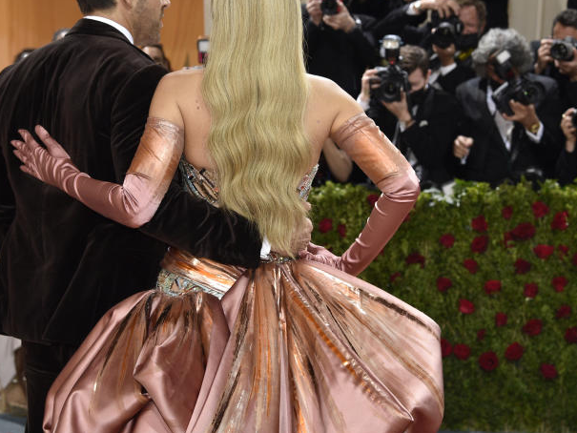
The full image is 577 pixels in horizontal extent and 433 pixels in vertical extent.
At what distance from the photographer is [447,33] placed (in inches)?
225

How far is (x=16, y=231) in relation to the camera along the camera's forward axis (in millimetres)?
2800

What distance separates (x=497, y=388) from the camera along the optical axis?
492cm

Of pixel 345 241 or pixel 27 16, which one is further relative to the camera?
pixel 27 16

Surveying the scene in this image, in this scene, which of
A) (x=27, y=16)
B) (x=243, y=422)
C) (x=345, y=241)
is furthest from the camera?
(x=27, y=16)

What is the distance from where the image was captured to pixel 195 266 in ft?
8.49

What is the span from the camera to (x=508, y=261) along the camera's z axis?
16.0 feet

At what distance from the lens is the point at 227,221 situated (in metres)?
2.47

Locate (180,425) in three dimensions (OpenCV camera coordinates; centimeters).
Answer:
(-24, 47, 239)

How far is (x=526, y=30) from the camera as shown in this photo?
310 inches

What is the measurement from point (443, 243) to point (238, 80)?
268 centimetres

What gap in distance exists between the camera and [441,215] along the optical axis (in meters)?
4.92

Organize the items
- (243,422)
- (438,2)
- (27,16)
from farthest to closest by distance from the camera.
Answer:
(27,16)
(438,2)
(243,422)

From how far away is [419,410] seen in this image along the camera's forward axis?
7.93ft

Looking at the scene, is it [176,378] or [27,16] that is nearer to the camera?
[176,378]

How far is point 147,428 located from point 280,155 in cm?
70

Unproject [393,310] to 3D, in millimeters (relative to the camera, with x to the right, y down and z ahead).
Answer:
(257, 230, 2571)

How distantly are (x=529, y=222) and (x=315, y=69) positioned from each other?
164cm

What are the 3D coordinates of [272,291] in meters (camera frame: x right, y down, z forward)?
(-0.04, 0.18, 2.52)

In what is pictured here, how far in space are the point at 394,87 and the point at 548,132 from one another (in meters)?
0.86

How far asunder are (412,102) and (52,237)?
9.86ft

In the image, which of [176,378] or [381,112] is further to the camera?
[381,112]

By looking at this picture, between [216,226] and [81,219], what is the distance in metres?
0.42
